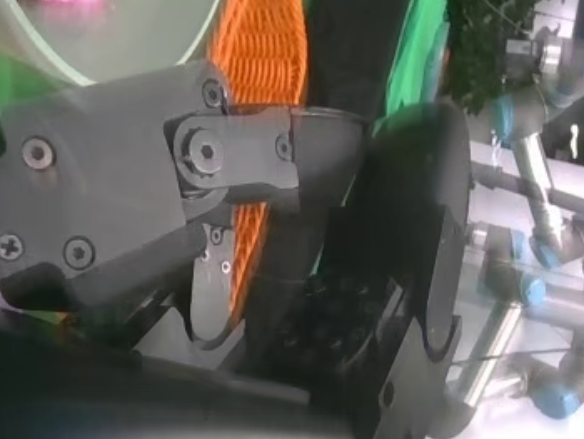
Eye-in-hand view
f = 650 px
> Give me the range from the camera to the surface at 10,39. Give it in centimetres.
20.4 cm.
> Estimate depth: the surface at 488,206. Give it in centimetres.
195.7 cm.
> Quick one: depth of the surface at 34,47 in centimetres?
20.3 cm.
> Which of the surface at 7,15 and the surface at 252,89 is the camera farther from?
The surface at 252,89.
> Is the camera more than 20 cm away from the surface at 164,30?
Yes.
> From this vantage point, how far off is the surface at 209,5 in centimetres?
30.5 cm.
